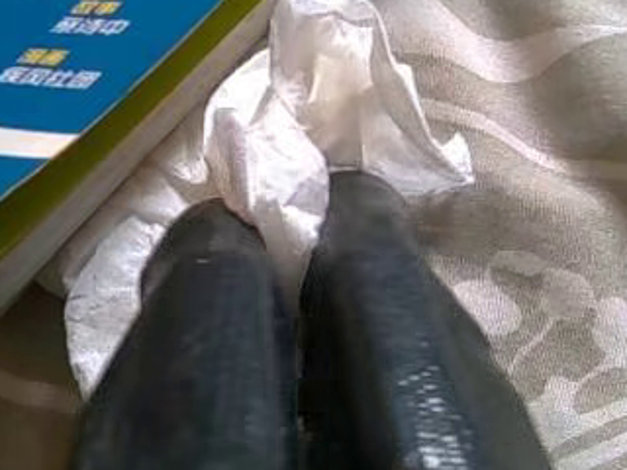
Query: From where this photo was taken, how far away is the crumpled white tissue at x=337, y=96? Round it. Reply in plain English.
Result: From the viewpoint of this photo, the crumpled white tissue at x=337, y=96 is 11 cm away.
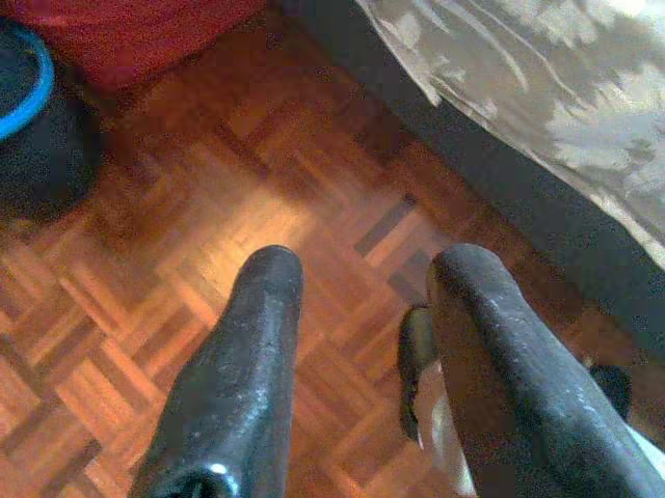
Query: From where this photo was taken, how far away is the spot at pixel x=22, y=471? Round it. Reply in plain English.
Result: From the viewpoint of this photo, the spot at pixel x=22, y=471 is 59 cm away.
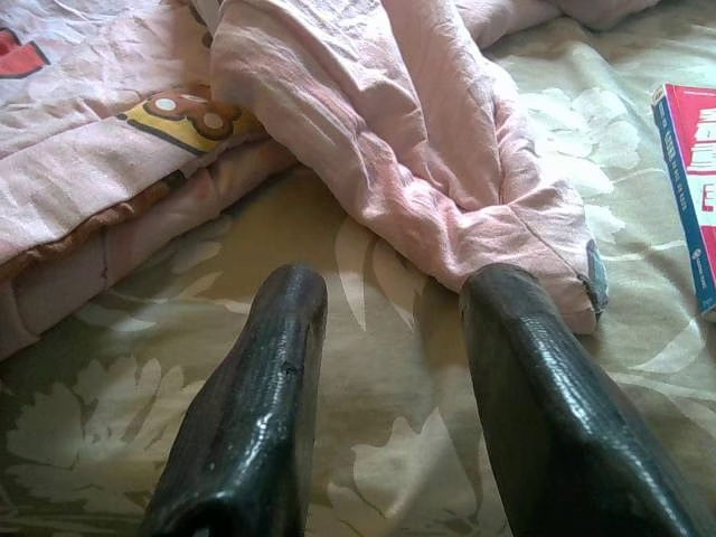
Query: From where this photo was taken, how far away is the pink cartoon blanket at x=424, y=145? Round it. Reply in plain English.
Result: From the viewpoint of this photo, the pink cartoon blanket at x=424, y=145 is 22 cm away.
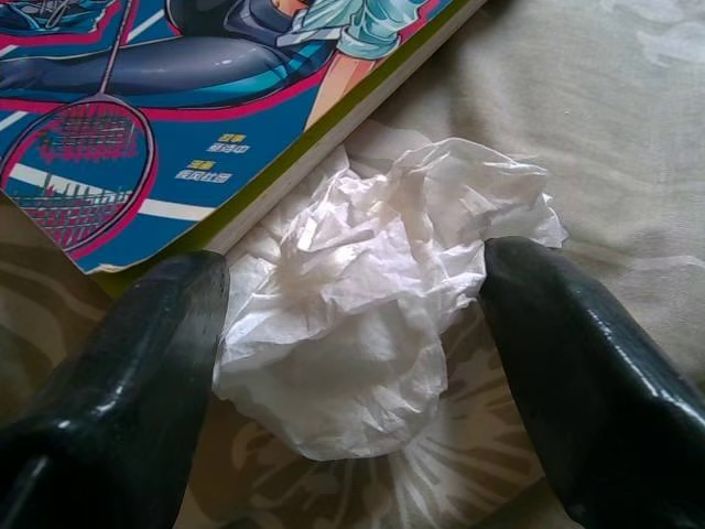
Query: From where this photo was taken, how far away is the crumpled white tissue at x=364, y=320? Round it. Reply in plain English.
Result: From the viewpoint of this photo, the crumpled white tissue at x=364, y=320 is 8 cm away.
